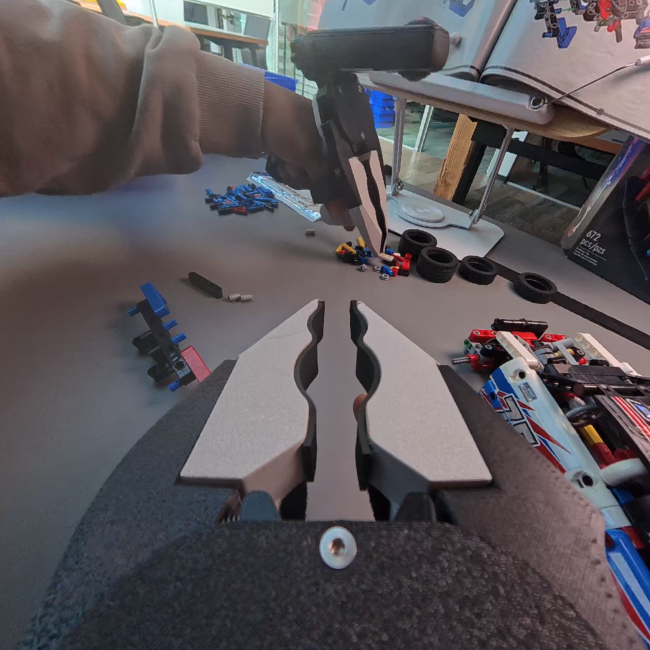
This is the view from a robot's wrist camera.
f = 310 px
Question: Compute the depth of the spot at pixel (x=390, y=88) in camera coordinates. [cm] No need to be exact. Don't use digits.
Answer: thirty-eight centimetres

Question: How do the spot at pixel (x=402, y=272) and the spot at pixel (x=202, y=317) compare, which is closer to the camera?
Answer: the spot at pixel (x=202, y=317)

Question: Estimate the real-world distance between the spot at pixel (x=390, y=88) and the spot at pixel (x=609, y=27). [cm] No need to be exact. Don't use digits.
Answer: twenty centimetres

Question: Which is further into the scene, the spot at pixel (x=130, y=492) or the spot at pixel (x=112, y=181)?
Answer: the spot at pixel (x=112, y=181)

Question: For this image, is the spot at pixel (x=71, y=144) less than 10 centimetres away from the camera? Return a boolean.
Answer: false

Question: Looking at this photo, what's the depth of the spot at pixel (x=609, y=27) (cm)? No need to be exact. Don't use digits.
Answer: twenty-five centimetres

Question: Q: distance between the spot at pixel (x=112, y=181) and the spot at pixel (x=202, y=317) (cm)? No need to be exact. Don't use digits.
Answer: fourteen centimetres

